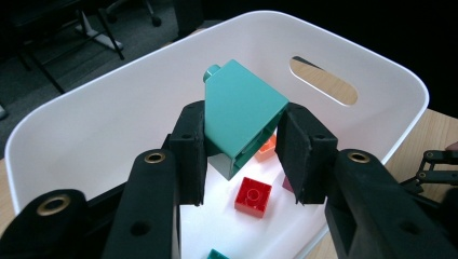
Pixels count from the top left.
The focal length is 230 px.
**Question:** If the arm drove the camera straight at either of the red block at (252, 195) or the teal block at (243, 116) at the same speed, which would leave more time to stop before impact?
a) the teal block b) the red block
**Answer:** b) the red block

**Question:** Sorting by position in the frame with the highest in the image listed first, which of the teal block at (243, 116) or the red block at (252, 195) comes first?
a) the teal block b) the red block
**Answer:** a) the teal block

